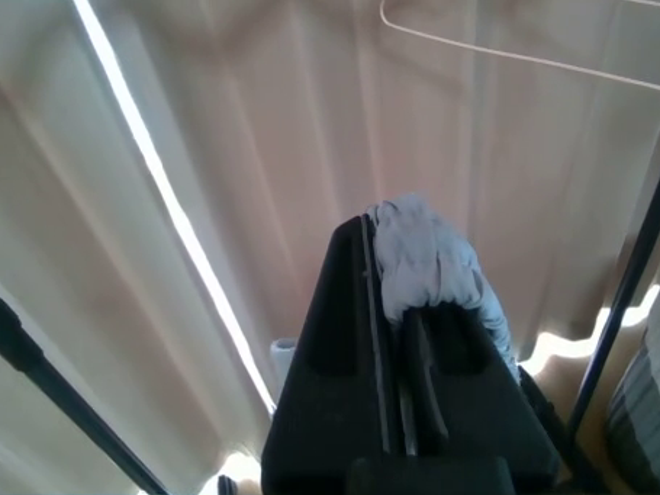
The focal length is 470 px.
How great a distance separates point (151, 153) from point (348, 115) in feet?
0.818

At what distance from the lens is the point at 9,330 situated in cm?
42.4

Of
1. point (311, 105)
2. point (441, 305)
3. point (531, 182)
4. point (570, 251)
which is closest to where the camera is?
point (441, 305)

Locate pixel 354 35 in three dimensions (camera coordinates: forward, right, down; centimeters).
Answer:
(56.8, 3.0, -25.2)

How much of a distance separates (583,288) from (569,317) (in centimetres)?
9.7

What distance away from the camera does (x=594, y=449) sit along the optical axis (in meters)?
1.009

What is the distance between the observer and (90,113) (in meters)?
0.511

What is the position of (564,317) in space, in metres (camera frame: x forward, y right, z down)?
(1.109, 0.557, 0.165)

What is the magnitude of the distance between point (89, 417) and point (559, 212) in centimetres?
81.0

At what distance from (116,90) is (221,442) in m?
0.825

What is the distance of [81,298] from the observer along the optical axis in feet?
2.248

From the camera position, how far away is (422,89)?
0.628 metres

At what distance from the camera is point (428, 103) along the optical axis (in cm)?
64.0

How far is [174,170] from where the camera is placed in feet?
1.875

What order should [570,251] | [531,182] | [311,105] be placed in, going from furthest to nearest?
[570,251], [531,182], [311,105]

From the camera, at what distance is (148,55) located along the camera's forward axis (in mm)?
477

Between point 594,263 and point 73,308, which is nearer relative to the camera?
point 73,308

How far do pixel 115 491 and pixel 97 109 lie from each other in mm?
871

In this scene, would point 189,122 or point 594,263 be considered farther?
point 594,263

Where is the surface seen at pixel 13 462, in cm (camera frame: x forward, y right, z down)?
(83.3, -54.7, 37.2)

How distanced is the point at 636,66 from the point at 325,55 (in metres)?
0.508

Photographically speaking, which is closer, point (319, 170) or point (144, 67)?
point (144, 67)

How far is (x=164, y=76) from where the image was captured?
0.499 metres
